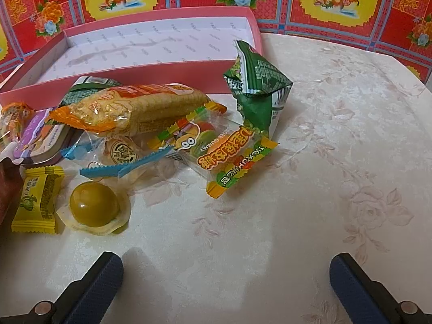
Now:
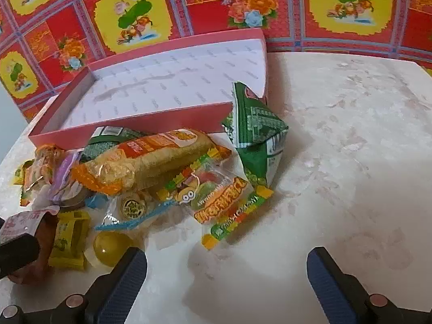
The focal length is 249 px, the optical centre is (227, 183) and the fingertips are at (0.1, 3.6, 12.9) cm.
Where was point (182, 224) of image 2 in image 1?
[175, 178]
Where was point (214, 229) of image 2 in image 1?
[219, 177]
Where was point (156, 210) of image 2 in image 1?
[151, 157]
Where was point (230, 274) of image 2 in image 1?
[235, 230]
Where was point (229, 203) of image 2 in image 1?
[237, 150]
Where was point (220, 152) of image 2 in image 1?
[217, 106]
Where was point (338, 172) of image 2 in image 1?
[332, 137]
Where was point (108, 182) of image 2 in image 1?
[97, 123]
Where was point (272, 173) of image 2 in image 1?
[273, 128]
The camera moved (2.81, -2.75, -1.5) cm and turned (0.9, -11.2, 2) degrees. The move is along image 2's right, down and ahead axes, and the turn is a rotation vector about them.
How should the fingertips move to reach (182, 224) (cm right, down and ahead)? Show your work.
Same point in image 1: (175, 178)
Lens distortion: small
Without the rotation = (175, 178) rotated by (-0.9, 11.2, -2) degrees = (224, 183)
Parallax in x = 224 - 182 = 42 px
Pixels from centre = 224 - 227 = -3 px
Depth = (focal length * move right - pixels from centre * move ahead) / parallax = (249 * 2.81 - (-3) * (-1.5)) / 42 = (699.69 - 4.5) / 42 = 695.19 / 42 = 16.6 cm
Right of the camera = (x - centre x) * depth / focal length = (182 - 227) * 16.6 / 249 = -3.0 cm
Down from the camera = (y - centre y) * depth / focal length = (224 - 183) * 16.6 / 249 = 2.7 cm
From the fingertips = (right, down, depth) - fingertips = (-3.0, 2.7, 16.6) - (0.1, 3.6, 12.9) = (-3.1, -0.9, 3.7) cm
If I closed now, would that point be between the fingertips? no
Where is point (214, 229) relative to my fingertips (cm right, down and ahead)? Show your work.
Same point in image 1: (219, 177)
Lens distortion: small
Without the rotation = (219, 177) rotated by (-0.9, 11.2, -2) degrees = (268, 180)
Parallax in x = 268 - 214 = 54 px
Pixels from centre = 268 - 227 = 41 px
Depth = (focal length * move right - pixels from centre * move ahead) / parallax = (249 * 2.81 - 41 * (-1.5)) / 54 = (699.69 - (-61.5)) / 54 = 761.19 / 54 = 14.1 cm
Right of the camera = (x - centre x) * depth / focal length = (214 - 227) * 14.1 / 249 = -0.7 cm
Down from the camera = (y - centre y) * depth / focal length = (229 - 183) * 14.1 / 249 = 2.6 cm
From the fingertips = (right, down, depth) - fingertips = (-0.7, 2.6, 14.1) - (0.1, 3.6, 12.9) = (-0.8, -1.0, 1.2) cm
If I closed now, would that point be between the fingertips? maybe
